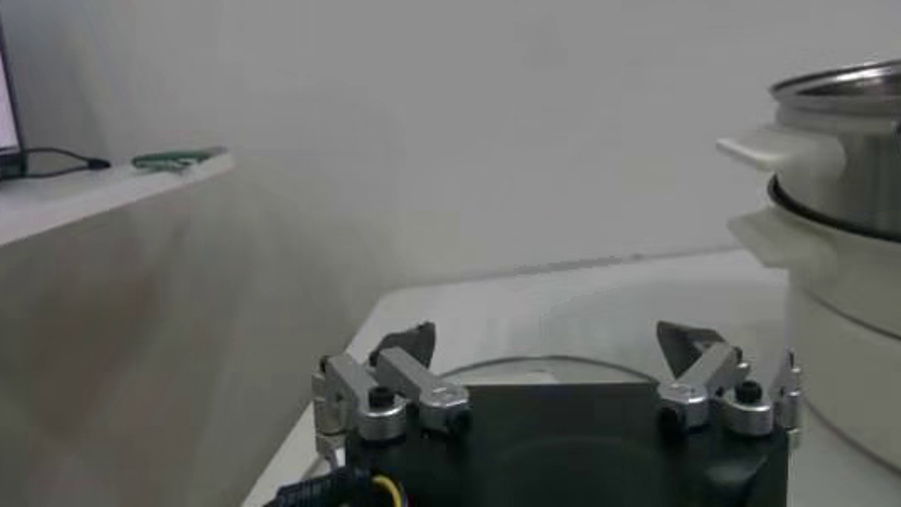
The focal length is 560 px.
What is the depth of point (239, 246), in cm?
73.9
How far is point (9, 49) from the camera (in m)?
0.690
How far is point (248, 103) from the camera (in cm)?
68.9
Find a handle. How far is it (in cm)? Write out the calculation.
Position in the image: (773, 149)
Opposite edges: (720, 140), (845, 160)
Size in pixels = √((845 − 720)² + (160 − 140)²) = 127 px
Actual size ≈ 7.6 cm
Depth = focal length × actual size ÷ size in pixels = 560 × 7.6 ÷ 127 = 33.5 cm
